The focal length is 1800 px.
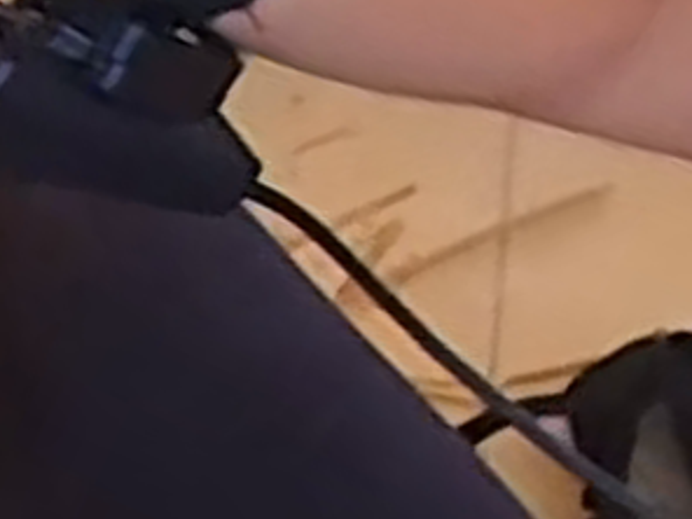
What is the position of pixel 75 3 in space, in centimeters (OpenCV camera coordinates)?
(-5.2, -4.9, 34.1)

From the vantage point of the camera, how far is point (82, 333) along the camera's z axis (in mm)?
538

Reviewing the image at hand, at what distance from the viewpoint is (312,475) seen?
1.825 ft

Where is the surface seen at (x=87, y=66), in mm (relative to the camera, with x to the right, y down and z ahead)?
(-49, -37, 338)

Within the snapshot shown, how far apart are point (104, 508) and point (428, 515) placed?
0.331 feet

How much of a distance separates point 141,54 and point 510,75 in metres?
0.091

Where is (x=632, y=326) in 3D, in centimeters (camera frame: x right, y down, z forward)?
(16.6, 3.9, 108.0)

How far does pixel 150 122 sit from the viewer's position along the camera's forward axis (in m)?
0.357

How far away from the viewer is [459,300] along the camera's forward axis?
1080 mm

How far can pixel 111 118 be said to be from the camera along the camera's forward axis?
1.163ft

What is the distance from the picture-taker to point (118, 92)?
1.124 ft

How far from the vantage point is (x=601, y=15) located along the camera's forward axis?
38.3cm

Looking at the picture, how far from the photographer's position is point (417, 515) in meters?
0.564

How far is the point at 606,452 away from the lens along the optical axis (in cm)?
100.3
